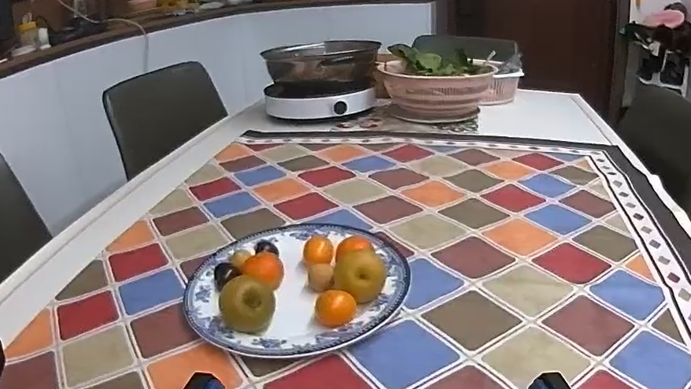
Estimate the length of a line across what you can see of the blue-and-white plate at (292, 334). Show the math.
Physical span ≈ 21.6 cm
Edge pixels: (184, 313), (410, 269)
Apparent span = √((410 - 184)² + (313 - 269)²) = 230 px
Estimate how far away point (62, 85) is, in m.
1.059
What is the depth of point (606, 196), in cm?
63.1
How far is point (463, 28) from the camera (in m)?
2.307
